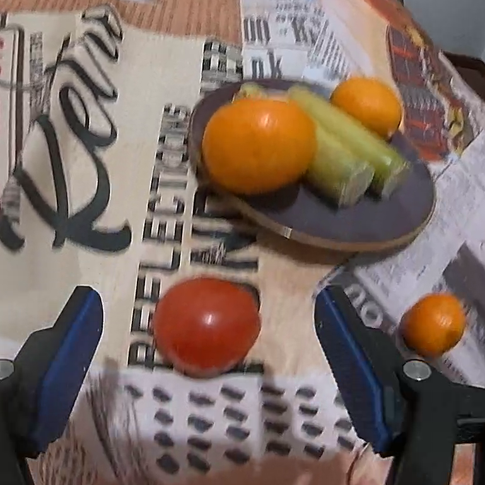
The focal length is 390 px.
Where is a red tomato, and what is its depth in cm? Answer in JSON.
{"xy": [207, 327], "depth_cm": 16.0}
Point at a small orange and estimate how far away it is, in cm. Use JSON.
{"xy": [432, 323], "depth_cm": 18.1}
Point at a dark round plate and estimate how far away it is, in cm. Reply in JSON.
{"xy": [356, 222], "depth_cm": 24.7}
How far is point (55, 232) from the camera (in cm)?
21.8
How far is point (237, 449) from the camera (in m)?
0.152
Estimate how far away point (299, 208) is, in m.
0.251
